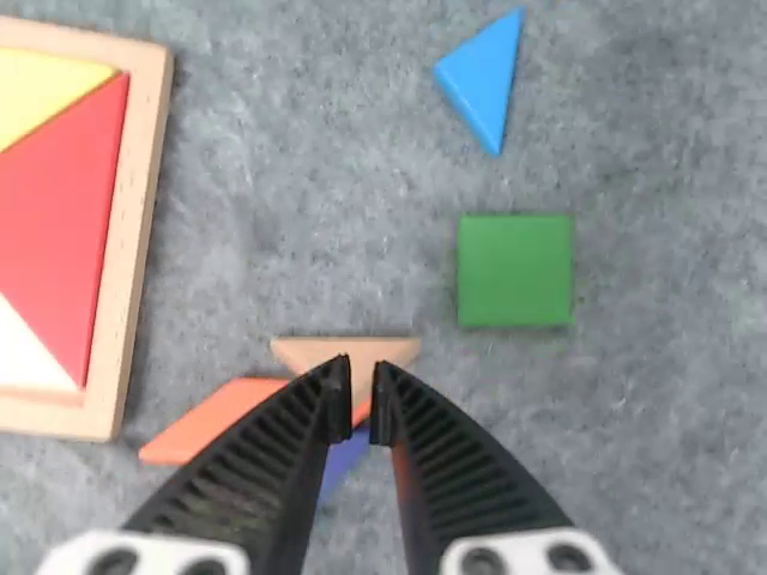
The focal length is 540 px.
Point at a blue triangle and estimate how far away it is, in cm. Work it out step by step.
Pixel: (483, 72)
Opposite edges: (433, 69), (511, 82)
Apparent size = √((511 − 433)² + (82 − 69)²) = 79 px
Physical size ≈ 2.5 cm
Depth = focal length × physical size / apparent size = 540 × 2.5 / 79 = 17.1 cm
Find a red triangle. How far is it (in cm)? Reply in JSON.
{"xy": [60, 241], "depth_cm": 16.1}
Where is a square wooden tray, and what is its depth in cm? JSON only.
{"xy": [140, 241], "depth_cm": 16.5}
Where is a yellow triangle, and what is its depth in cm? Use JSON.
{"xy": [47, 89], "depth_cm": 16.1}
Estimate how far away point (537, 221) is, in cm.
17.2
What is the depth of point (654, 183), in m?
0.181
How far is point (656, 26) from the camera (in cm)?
18.1
